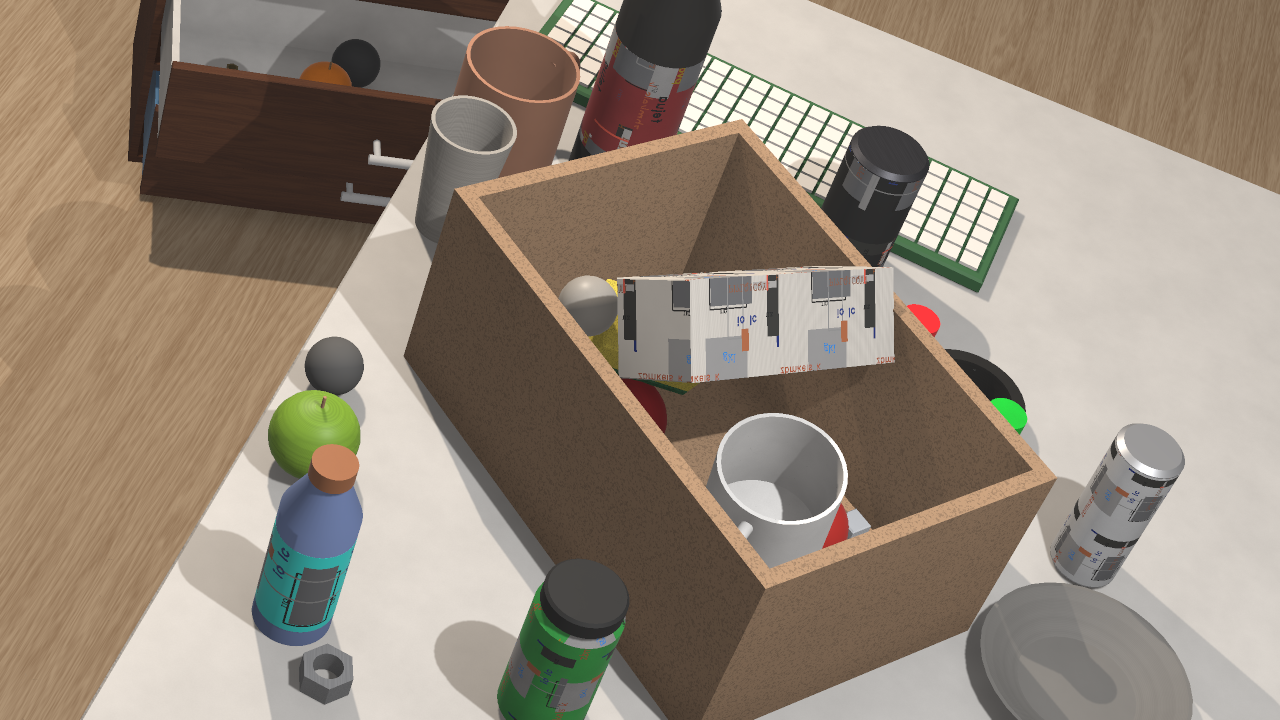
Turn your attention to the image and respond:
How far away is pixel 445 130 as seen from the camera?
1.947 meters

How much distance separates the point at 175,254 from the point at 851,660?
4.494ft

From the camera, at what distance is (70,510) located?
259.5 centimetres

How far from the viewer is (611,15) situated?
2212 mm

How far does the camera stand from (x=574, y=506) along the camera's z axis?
1734mm

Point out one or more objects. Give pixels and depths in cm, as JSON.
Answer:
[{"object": "cup", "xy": [460, 155], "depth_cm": 189.6}, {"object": "nut", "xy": [329, 663], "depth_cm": 165.0}]

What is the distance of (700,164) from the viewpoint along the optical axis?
1893 mm

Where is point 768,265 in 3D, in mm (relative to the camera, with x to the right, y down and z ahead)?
(97, -71, 1902)

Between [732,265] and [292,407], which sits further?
[732,265]

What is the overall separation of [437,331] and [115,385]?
99.9 cm

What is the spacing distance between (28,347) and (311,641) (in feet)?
3.855

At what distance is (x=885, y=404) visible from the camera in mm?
1832

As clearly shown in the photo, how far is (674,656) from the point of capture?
5.510 feet

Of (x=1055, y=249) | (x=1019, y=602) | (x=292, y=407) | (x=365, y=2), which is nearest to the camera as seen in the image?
(x=292, y=407)

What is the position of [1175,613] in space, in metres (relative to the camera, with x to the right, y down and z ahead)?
(0.404, 0.191, 1.911)

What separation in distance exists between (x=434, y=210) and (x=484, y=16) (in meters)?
0.960

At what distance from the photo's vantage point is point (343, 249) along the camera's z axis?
2.976 meters

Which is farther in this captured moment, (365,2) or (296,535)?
(365,2)
